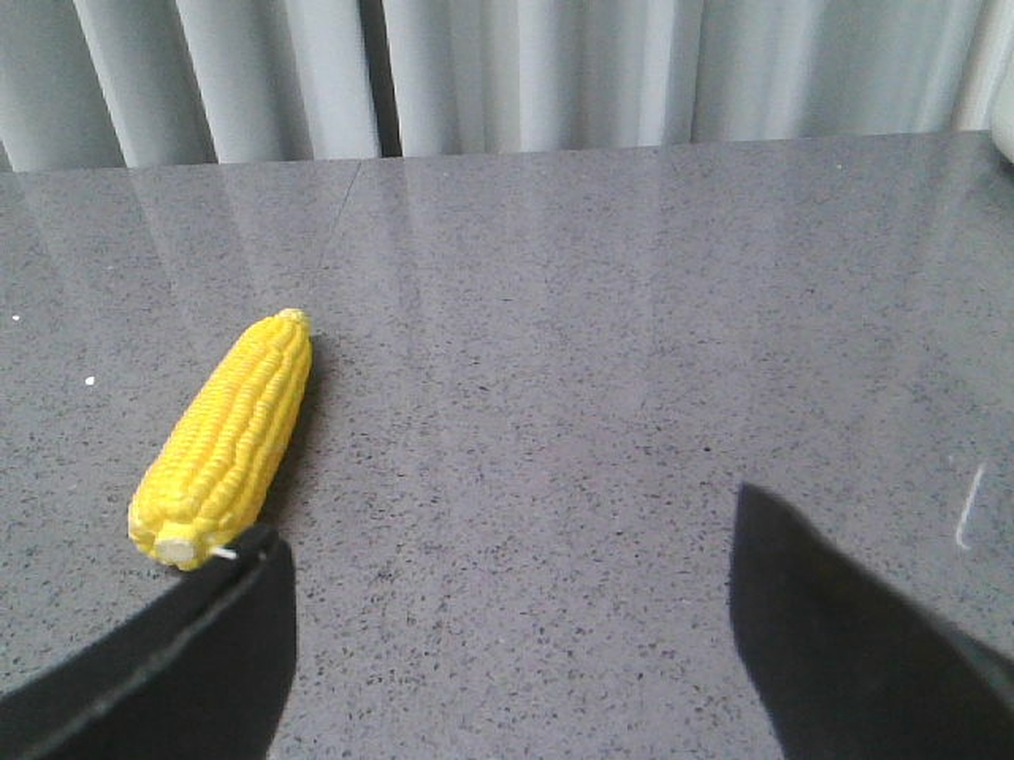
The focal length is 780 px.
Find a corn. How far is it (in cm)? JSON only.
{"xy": [202, 491], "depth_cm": 31.6}
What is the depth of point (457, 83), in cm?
71.5
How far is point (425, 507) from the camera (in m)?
0.364
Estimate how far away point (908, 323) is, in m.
0.468
